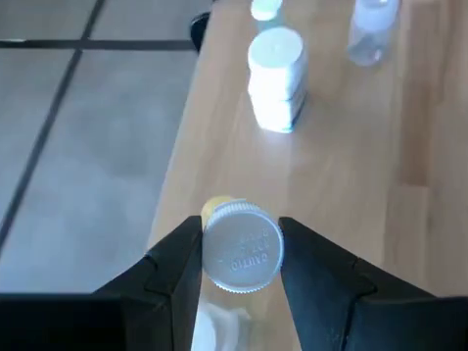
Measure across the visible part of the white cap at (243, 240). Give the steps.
Actual size ≈ 2.8 cm
Edge pixels: (243, 200), (243, 292)
Size in the image = 292 - 200 = 92 px
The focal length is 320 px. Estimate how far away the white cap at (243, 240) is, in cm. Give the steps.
Distance = focal length · actual size / size in the image = 320 · 2.8 / 92 = 9.7 cm
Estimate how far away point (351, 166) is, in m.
0.263
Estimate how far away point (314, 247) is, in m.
0.081
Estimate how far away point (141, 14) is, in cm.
180.4
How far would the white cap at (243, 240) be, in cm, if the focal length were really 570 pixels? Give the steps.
Distance = focal length · actual size / size in the image = 570 · 2.8 / 92 = 17.3 cm
